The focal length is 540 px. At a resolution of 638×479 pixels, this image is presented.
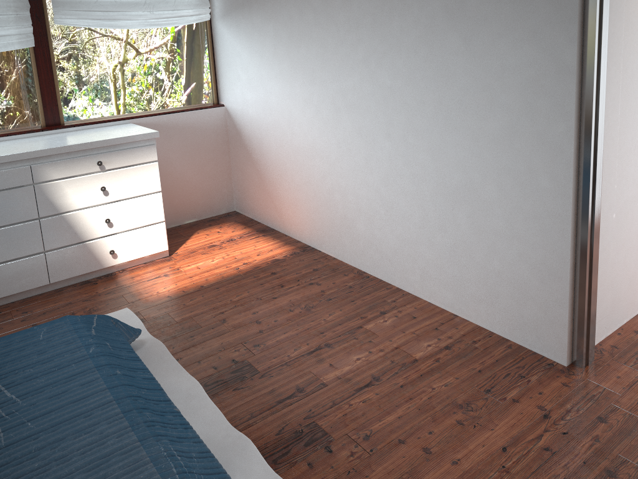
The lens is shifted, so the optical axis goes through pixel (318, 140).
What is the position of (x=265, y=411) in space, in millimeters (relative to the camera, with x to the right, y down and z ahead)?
(-210, 1069, 2145)

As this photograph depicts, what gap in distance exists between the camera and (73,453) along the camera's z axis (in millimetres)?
1571

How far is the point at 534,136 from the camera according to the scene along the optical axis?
89.0 inches

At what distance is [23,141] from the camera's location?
349 centimetres

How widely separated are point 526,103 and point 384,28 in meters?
0.90

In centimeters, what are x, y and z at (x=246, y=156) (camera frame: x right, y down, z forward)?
(-58, 13, 436)

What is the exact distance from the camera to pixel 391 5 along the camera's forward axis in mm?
2799

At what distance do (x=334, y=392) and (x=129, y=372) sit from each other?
82 cm

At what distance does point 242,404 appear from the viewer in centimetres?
220

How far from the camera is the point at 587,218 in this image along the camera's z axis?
2172mm

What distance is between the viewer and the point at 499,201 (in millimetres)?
2453

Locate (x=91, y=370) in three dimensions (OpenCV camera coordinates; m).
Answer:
(-0.82, 0.83, 1.97)

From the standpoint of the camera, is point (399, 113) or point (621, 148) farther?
point (399, 113)

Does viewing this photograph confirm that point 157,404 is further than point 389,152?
No

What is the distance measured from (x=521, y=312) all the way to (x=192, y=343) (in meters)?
1.56

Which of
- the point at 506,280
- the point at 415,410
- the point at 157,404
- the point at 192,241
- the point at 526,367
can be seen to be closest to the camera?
the point at 157,404

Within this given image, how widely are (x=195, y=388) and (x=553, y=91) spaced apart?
191cm

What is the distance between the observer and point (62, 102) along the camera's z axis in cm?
388

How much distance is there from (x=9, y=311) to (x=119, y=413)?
1.78 m

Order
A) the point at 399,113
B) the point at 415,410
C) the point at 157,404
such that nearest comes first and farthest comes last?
1. the point at 157,404
2. the point at 415,410
3. the point at 399,113

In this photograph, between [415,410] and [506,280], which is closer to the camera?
[415,410]

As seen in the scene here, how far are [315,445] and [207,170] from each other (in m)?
2.82

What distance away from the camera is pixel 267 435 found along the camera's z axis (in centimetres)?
202
